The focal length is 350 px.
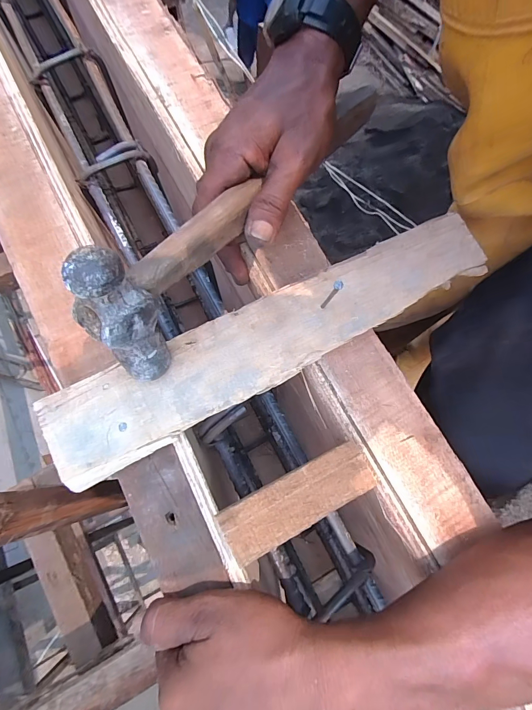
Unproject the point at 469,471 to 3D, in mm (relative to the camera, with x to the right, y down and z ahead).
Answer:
(149, 85, 259)

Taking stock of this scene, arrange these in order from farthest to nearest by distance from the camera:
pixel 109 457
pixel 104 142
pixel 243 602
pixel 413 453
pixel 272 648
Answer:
1. pixel 104 142
2. pixel 413 453
3. pixel 109 457
4. pixel 243 602
5. pixel 272 648

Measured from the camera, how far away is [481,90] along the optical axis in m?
0.205

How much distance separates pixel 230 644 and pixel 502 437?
0.742 ft

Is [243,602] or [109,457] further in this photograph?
[109,457]

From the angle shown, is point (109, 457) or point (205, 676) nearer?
point (205, 676)

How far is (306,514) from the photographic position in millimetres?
220

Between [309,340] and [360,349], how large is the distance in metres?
0.048

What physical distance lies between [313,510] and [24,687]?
6.214 ft

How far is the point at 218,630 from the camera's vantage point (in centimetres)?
19.7

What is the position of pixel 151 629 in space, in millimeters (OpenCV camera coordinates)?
(-67, 161, 206)

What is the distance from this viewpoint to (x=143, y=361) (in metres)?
0.216

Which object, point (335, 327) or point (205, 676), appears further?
point (335, 327)

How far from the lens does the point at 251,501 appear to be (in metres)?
0.222

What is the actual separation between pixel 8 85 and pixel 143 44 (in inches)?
5.31

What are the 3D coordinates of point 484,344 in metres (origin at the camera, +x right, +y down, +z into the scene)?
(0.177, -0.008, 0.285)

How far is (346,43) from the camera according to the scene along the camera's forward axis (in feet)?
0.720

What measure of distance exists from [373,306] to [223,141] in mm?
152

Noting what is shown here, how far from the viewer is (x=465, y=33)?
0.189m

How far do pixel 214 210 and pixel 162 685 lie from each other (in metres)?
0.277

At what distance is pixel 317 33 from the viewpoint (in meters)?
0.213

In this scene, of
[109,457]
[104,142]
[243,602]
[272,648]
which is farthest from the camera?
[104,142]

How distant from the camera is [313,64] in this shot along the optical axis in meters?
0.220
